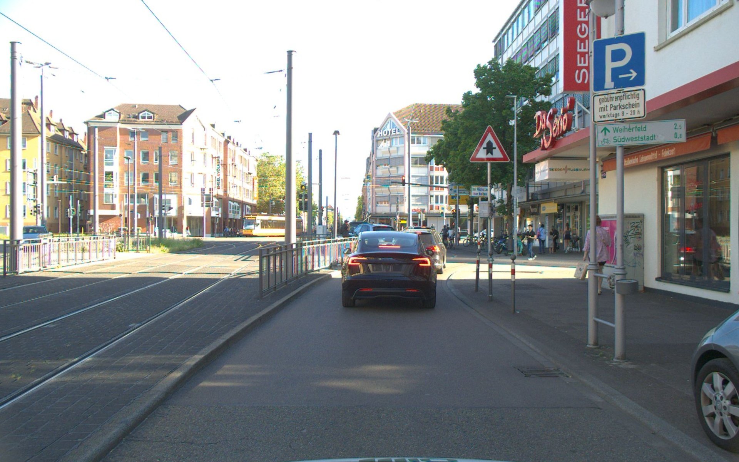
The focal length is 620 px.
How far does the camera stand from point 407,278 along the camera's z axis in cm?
1134

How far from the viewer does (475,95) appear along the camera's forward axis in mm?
36933

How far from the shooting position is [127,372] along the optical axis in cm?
611

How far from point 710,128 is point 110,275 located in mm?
15734

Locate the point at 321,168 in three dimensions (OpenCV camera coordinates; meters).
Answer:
(-3.74, -3.90, 42.81)

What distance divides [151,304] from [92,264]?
1276 centimetres

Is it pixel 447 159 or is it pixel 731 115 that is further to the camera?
pixel 447 159

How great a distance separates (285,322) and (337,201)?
12.2 meters

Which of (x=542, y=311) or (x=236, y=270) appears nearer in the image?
(x=542, y=311)

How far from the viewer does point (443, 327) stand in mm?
9751

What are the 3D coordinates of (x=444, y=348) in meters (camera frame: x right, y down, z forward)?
(0.90, 1.51, 8.11)

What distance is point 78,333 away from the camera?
27.6ft

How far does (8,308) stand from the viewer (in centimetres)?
1121

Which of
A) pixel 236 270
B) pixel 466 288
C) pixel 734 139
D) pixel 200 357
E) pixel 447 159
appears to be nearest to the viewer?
pixel 200 357

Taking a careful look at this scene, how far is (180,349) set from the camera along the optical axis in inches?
292

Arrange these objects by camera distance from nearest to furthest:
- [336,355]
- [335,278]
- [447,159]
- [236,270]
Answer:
1. [336,355]
2. [335,278]
3. [236,270]
4. [447,159]

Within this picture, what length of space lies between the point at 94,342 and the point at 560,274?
51.2ft

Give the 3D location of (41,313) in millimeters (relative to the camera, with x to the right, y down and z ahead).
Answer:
(-5502, 1356, 10228)

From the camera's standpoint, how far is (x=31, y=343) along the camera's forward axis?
7.81m

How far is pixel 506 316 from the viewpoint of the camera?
34.8 feet

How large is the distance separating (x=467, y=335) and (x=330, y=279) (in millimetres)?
9395

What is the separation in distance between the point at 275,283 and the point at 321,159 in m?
29.8
